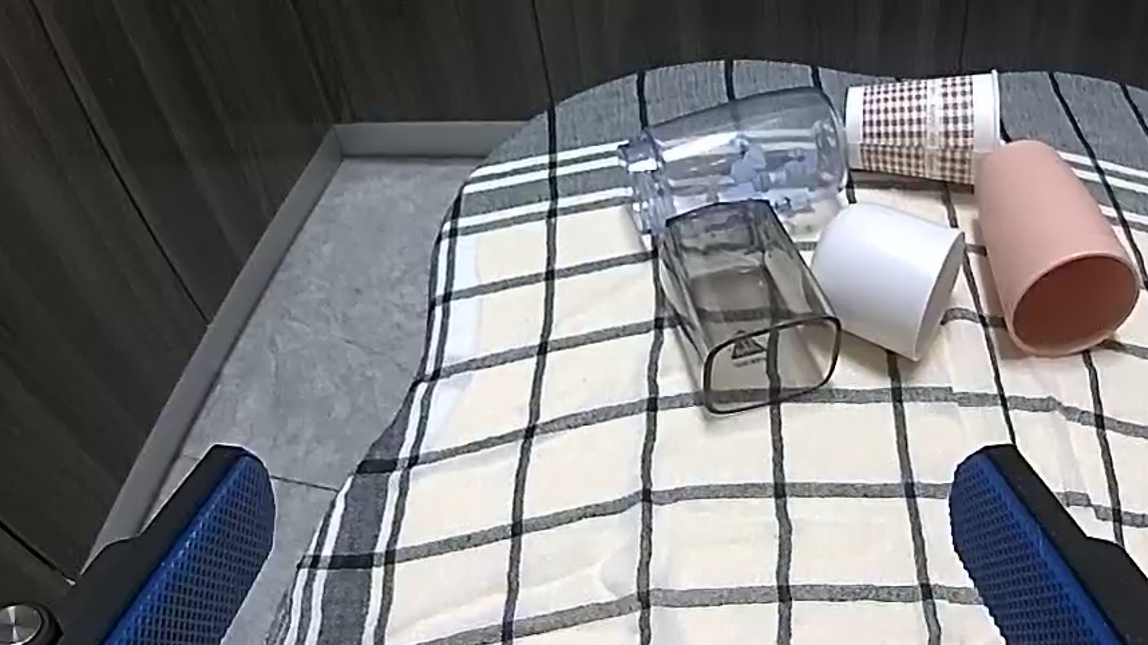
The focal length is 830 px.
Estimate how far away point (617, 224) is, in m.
0.50
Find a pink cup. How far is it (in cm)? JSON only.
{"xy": [1092, 292], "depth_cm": 38.3}
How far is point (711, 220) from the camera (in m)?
0.43
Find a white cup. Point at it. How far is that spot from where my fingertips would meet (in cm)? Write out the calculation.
Where the fingertips would meet: at (610, 433), depth ≈ 13.1 cm
White cup: at (885, 268), depth ≈ 37.7 cm
Ahead = object depth - fingertip depth = 37.7 - 13.1 = 24.6 cm
Right of the fingertips ≈ 13.0 cm
Down from the fingertips ≈ -1.1 cm
Distance = sqrt(ahead^2 + right^2 + down^2) = sqrt(24.6^2 + 13.0^2 + (-1.1)^2) = 27.8 cm
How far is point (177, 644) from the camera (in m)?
0.07
